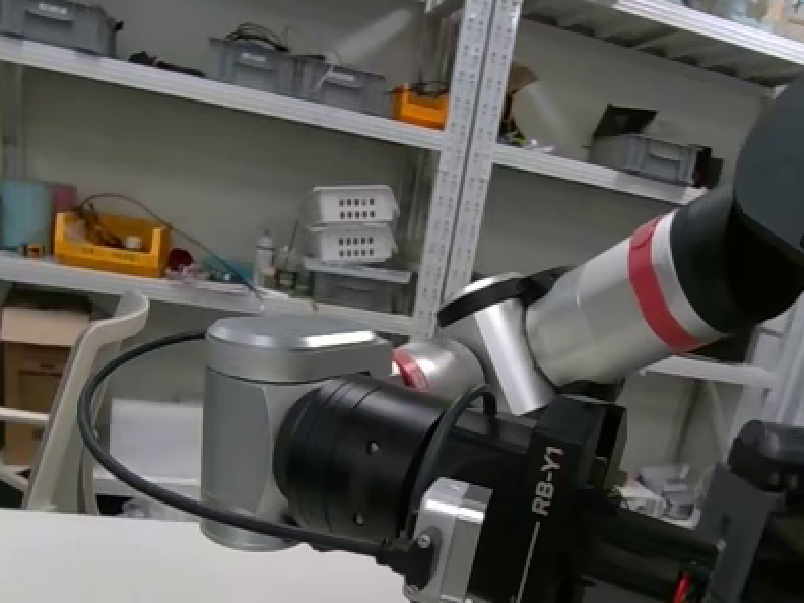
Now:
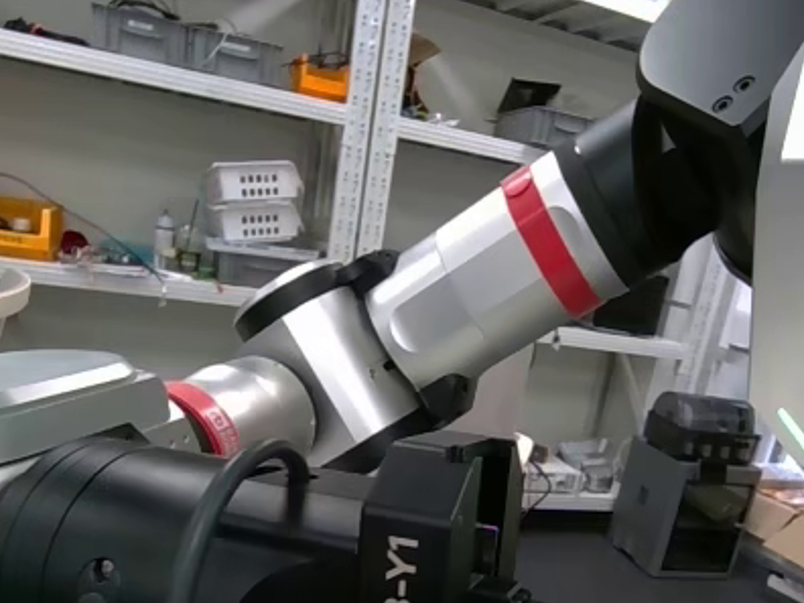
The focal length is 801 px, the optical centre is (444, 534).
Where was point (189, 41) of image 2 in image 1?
[298, 72]
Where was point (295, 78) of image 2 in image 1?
[396, 106]
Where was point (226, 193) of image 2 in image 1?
[325, 216]
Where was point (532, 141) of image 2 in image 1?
[627, 168]
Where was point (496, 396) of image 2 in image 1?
hidden
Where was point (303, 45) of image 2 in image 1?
[404, 74]
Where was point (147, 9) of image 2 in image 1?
[260, 42]
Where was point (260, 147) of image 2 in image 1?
[359, 171]
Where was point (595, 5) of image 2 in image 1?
[696, 33]
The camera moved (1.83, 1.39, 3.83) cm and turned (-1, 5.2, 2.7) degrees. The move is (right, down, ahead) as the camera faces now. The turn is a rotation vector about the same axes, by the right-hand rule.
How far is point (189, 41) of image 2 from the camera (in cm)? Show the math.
Match in image 1: (298, 72)
Lens distortion: too large to triangulate
Estimated depth ≈ 260.6 cm
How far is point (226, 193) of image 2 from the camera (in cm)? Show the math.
Match in image 1: (325, 216)
Lens distortion: small
Without the rotation = (325, 216) rotated by (1, -5.2, -2.7) degrees = (233, 201)
Disparity in y = 201 − 193 = 8 px, too small to triangulate
Estimated depth ≈ 268.3 cm
